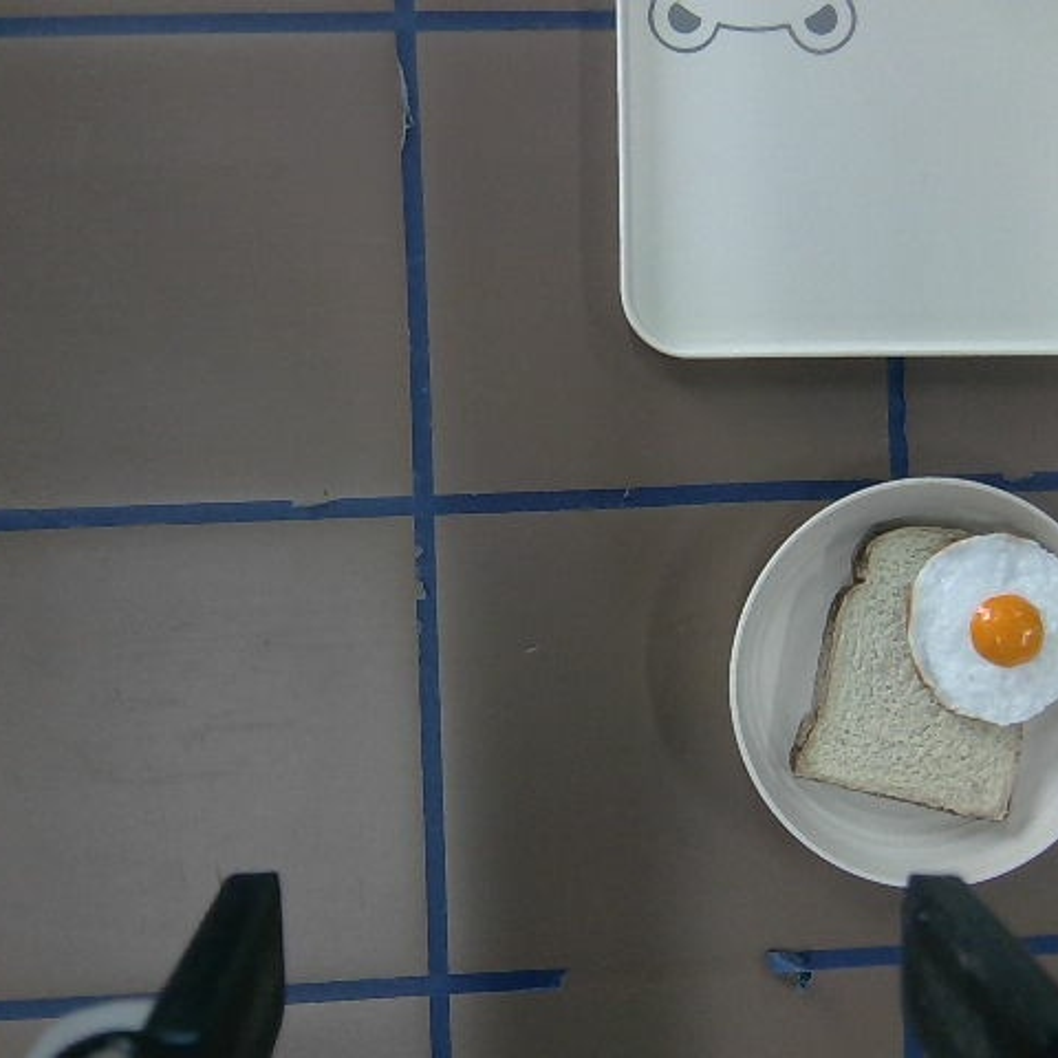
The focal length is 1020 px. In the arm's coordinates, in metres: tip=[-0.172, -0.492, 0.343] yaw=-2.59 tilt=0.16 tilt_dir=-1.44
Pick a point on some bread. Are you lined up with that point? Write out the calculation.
Bread: pixel (880, 737)
Going straight down, the gripper lands at: (493, 674)
Gap right in the picture: about 0.185 m
Gap up in the picture: about -0.034 m
Picture right, in the arm's axes = (cos(yaw), sin(yaw)) = (cos(-2.59), sin(-2.59)) = (-0.852, -0.524)
Picture up, in the arm's axes = (-sin(yaw), cos(yaw)) = (0.524, -0.852)
Move = gap right * picture right + gap up * picture up = 0.185 * (-0.852, -0.524) + (-0.034) * (0.524, -0.852) = (-0.175, -0.068) m
Goal = tip + move = (-0.172, -0.492) + (-0.175, -0.068) = (-0.347, -0.560) m
Distance to move = sqrt((-0.175)^2 + (-0.068)^2) = 0.188 m
Lined up (within 0.02 m)? 0.188 >= 0.02, so no
